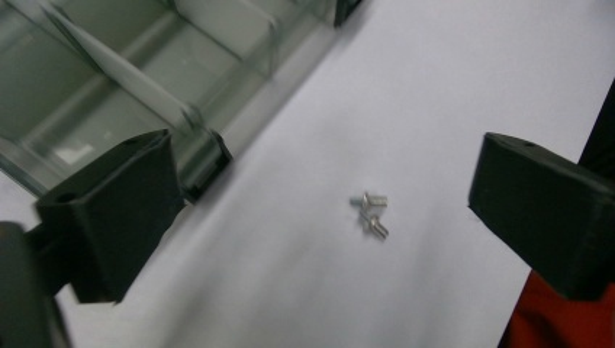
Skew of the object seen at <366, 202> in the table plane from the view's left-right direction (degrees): 1
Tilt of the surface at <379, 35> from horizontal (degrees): 0
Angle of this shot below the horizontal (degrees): 73
